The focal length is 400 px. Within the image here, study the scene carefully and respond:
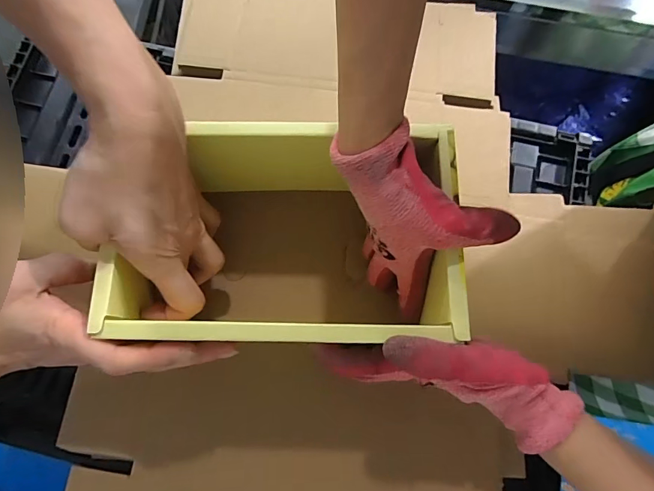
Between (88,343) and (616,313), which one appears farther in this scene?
(616,313)

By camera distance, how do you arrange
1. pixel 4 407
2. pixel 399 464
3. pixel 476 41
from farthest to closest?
pixel 476 41
pixel 4 407
pixel 399 464

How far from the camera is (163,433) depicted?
1.029 feet

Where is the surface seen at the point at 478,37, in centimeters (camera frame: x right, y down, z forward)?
(15.6, -21.4, 41.1)

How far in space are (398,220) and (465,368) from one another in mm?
92

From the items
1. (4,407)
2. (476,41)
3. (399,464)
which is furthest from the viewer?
(476,41)

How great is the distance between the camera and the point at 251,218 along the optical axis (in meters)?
0.363

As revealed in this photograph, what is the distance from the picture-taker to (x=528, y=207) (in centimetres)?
36.8

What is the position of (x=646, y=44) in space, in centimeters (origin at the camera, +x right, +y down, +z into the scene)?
(45.1, -28.3, 56.3)

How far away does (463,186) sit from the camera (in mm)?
370

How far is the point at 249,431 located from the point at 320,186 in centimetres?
21.6

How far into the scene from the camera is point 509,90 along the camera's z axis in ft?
3.342

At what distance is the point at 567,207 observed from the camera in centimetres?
37.1

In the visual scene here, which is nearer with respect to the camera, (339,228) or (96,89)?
(96,89)

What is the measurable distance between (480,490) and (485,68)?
14.98 inches

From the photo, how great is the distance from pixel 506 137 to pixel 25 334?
41.2 centimetres

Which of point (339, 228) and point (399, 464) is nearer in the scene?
point (399, 464)

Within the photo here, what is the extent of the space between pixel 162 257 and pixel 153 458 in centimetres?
17.1

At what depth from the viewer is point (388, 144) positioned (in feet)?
0.716

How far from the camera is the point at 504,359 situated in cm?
23.4

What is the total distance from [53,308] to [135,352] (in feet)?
0.196

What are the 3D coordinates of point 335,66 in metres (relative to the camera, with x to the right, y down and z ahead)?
(0.008, -0.176, 0.393)

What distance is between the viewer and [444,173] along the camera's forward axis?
25.8cm
